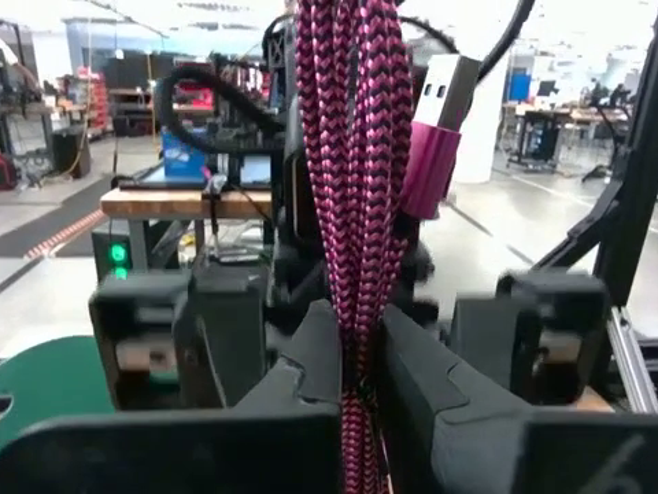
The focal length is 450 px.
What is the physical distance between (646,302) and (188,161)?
9.775 feet

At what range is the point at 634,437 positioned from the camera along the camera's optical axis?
1.41 inches

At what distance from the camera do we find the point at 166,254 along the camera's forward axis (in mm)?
1913

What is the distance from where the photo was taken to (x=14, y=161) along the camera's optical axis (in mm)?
4736

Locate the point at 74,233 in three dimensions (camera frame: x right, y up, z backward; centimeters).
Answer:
(-208.3, 10.7, -361.0)

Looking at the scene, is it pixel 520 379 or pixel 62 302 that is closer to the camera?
pixel 520 379

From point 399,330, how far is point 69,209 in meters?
4.865

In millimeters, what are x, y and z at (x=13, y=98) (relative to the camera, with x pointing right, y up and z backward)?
(-3310, 1558, -4602)

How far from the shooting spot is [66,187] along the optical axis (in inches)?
194.03

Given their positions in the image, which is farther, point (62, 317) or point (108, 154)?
point (108, 154)

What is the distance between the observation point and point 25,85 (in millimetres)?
4661

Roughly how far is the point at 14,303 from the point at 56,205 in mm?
2103

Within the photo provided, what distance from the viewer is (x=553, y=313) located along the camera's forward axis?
16.9cm

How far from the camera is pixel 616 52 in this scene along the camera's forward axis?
15.444 ft

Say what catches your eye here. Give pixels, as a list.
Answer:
- dark red cable [352,163]
- smooth metallic pink plug [436,131]

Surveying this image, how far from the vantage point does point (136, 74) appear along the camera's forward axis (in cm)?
485.6

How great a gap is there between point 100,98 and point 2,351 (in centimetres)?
363.5
